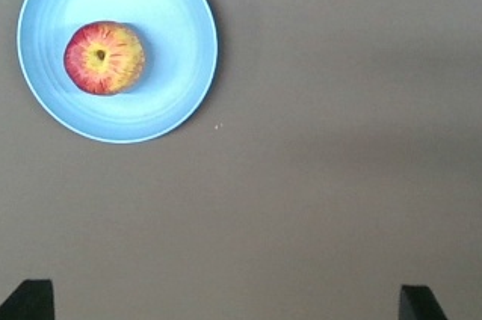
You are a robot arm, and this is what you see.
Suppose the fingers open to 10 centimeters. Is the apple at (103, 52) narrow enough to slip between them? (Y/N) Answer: Y
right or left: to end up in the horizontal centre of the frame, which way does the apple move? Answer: Right
